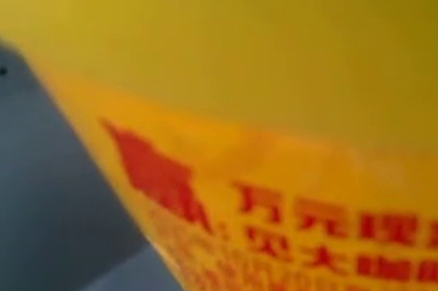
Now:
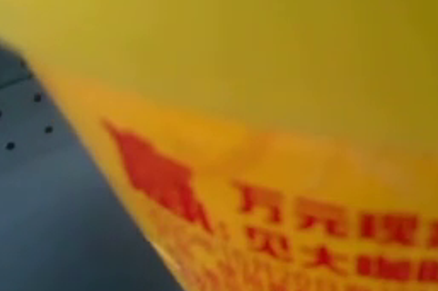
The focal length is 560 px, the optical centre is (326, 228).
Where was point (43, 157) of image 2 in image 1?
out of view
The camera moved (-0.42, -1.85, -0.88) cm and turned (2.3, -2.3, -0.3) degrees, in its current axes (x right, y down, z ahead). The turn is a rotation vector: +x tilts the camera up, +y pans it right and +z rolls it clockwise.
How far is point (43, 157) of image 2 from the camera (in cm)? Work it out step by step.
Match in image 1: out of view, so can't triangulate
Depth by eye ~ 35.3 cm
